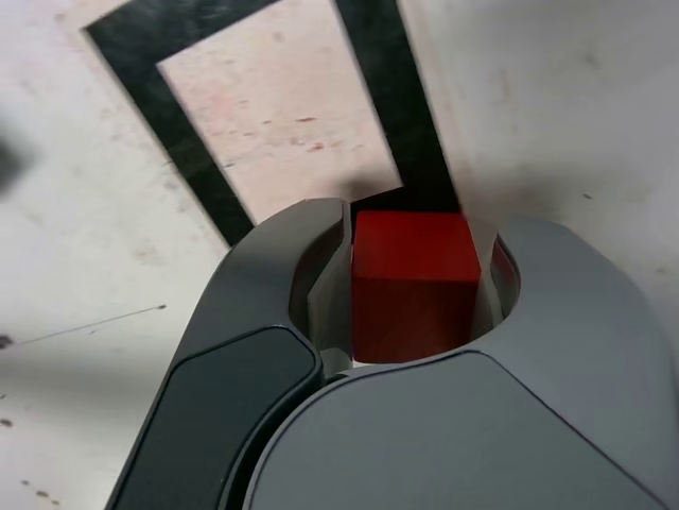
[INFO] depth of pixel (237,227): 175 millimetres
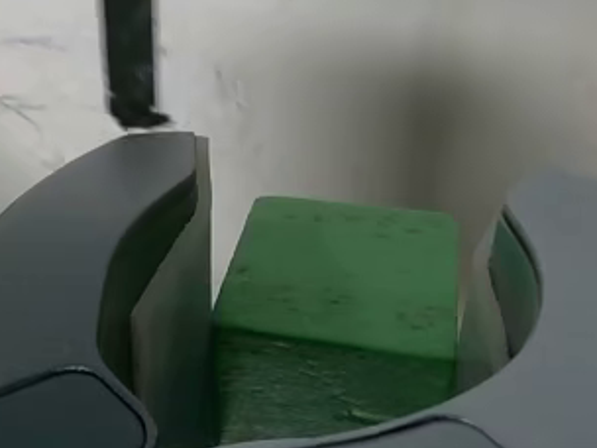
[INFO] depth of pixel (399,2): 246 millimetres
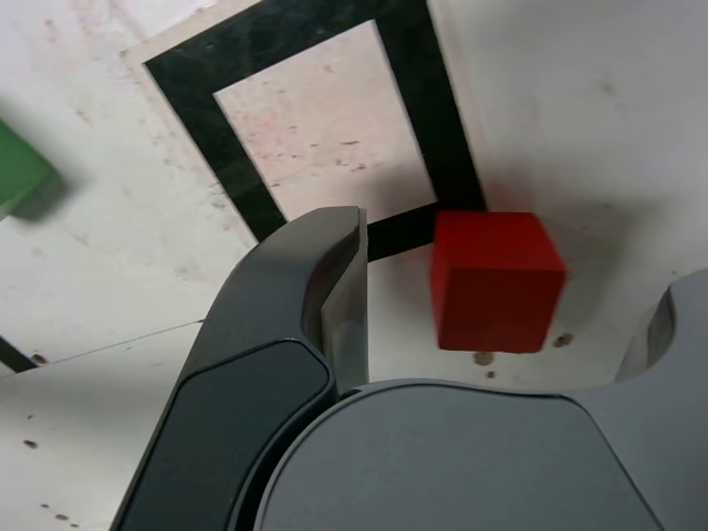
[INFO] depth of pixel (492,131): 156 millimetres
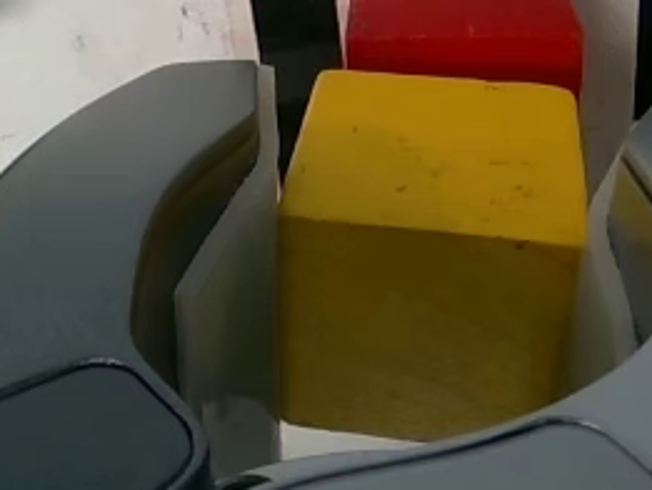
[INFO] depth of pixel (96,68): 218 millimetres
